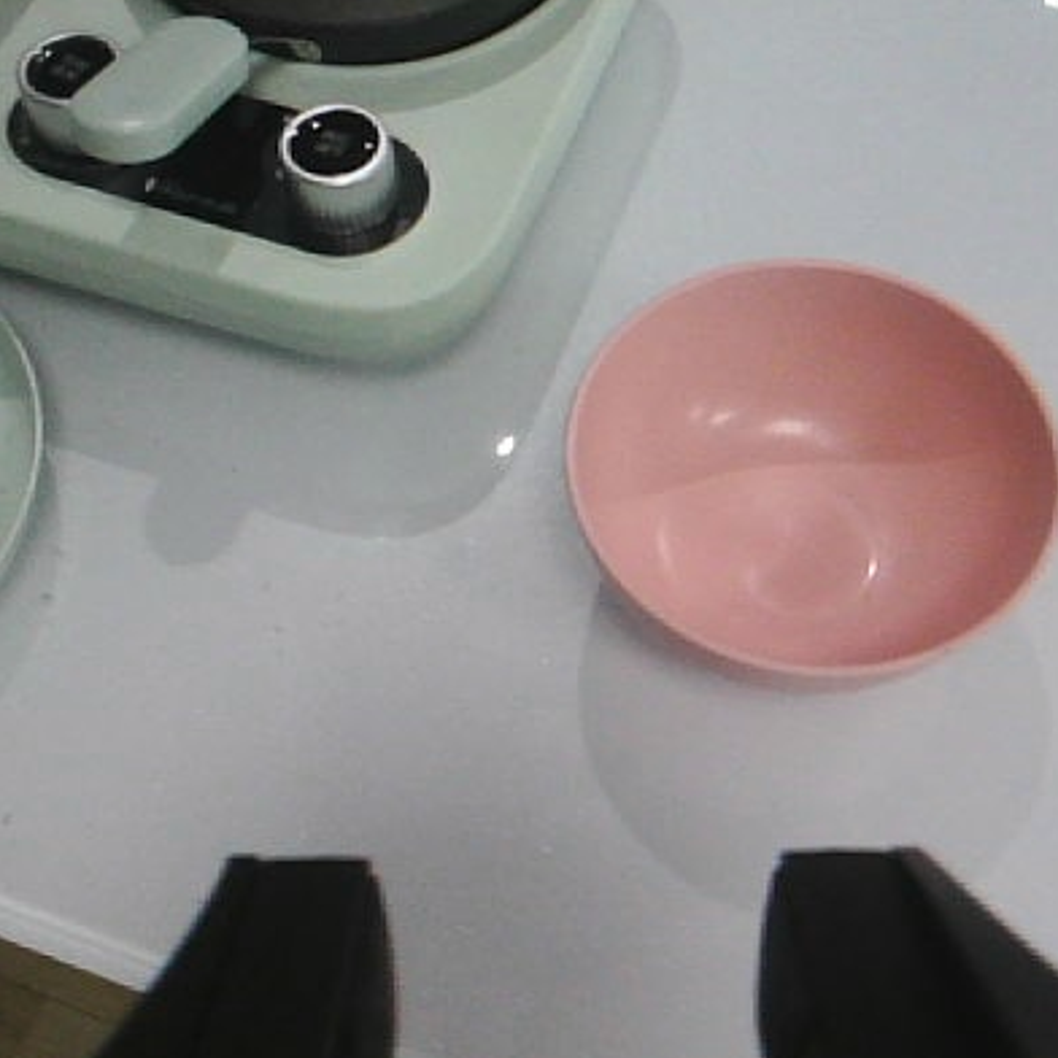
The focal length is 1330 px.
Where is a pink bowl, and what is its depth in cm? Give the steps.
Position in the image: (816, 481)
Edge pixels: (815, 263), (815, 676)
Size in pixels = 676 - 263 = 413 px
True size ~ 12.8 cm
Distance from the camera = focal length * true size / size in pixels = 1330 * 12.8 / 413 = 41.2 cm
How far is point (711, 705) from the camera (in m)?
0.392
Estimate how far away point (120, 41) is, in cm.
42.7
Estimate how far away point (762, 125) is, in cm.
49.5
